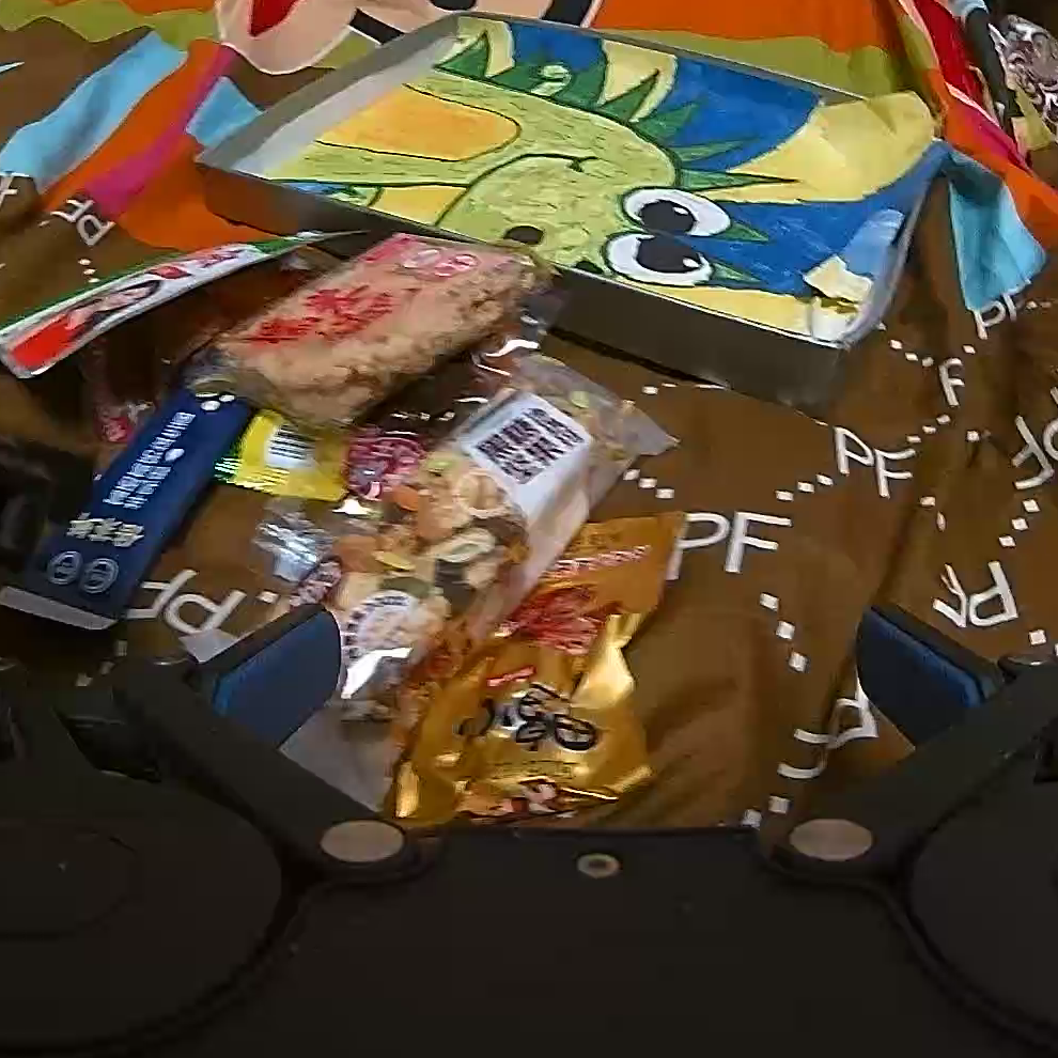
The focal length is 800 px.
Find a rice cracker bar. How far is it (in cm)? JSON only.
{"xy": [366, 335], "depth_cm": 23.7}
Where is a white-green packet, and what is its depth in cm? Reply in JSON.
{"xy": [130, 308], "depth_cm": 23.0}
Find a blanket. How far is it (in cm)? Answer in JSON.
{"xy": [964, 452], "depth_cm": 25.0}
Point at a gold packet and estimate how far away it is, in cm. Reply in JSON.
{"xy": [531, 725], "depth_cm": 16.8}
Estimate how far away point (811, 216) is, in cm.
38.7
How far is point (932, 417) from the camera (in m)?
0.271
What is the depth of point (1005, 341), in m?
0.296
